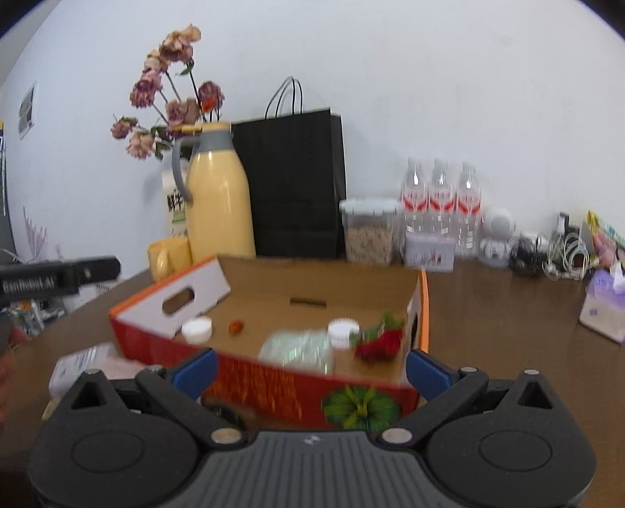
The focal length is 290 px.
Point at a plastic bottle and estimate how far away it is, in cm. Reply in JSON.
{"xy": [299, 348], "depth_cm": 24.6}
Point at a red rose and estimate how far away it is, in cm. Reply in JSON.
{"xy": [381, 344], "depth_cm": 28.3}
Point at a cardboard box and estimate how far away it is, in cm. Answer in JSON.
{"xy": [274, 375], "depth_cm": 20.6}
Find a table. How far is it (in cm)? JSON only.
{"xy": [504, 309], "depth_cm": 39.2}
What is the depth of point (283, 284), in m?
0.452
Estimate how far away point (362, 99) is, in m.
0.585
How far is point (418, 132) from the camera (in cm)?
57.8
